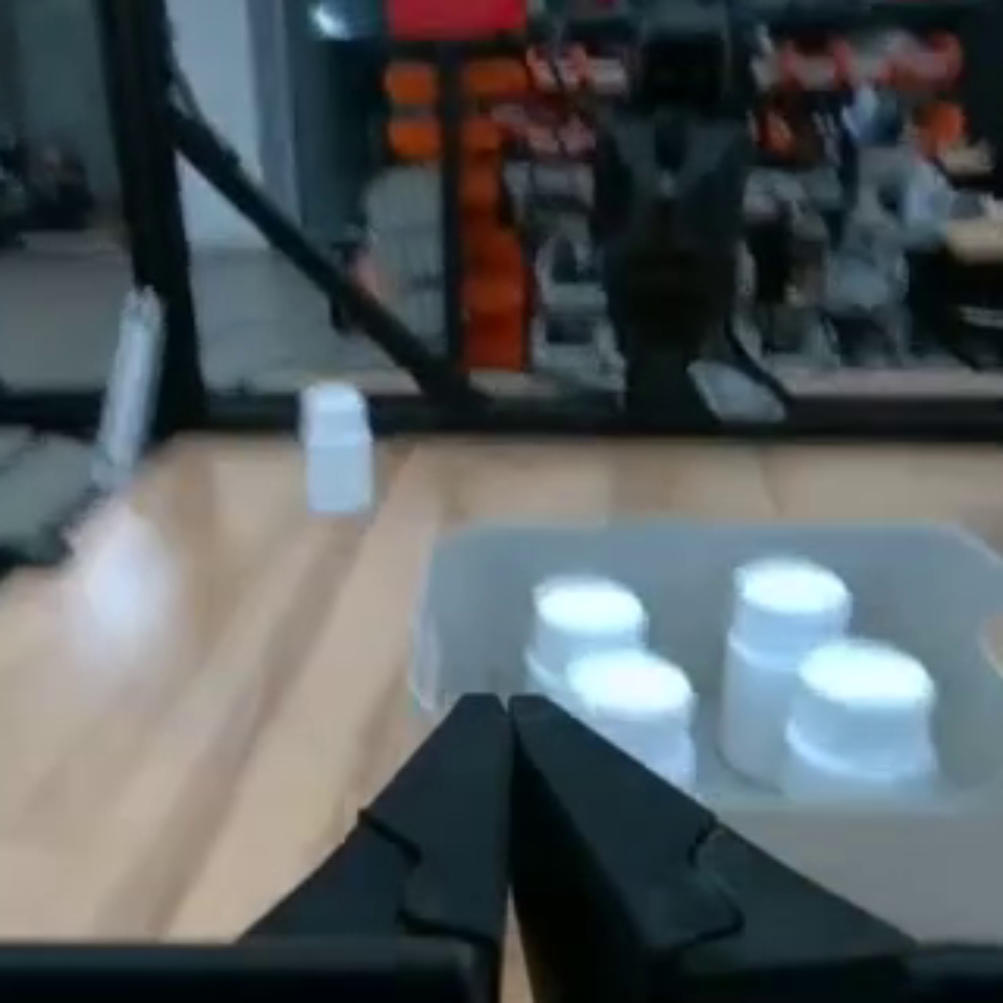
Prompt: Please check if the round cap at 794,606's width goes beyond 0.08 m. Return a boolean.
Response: false

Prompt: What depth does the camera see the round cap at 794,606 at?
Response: 34.1 cm

